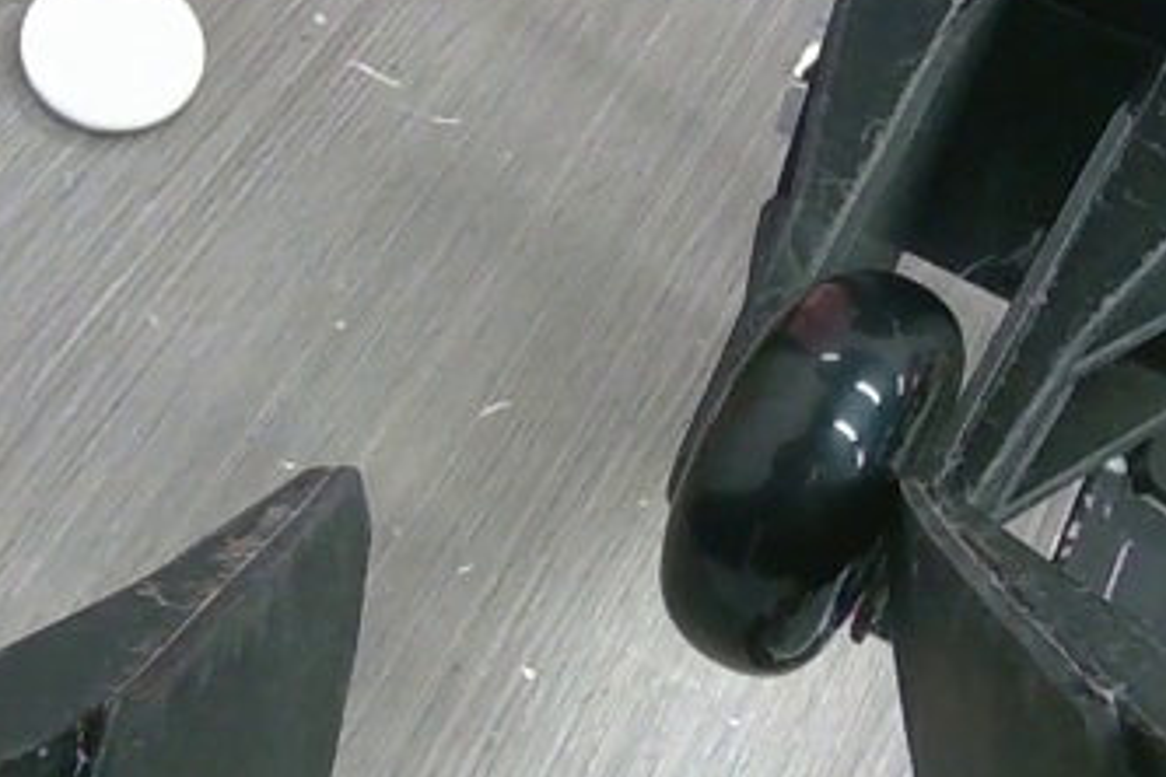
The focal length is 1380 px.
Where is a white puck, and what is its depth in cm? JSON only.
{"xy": [113, 50], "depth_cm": 38.6}
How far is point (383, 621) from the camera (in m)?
0.369
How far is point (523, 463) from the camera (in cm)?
39.8
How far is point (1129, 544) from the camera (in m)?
0.451
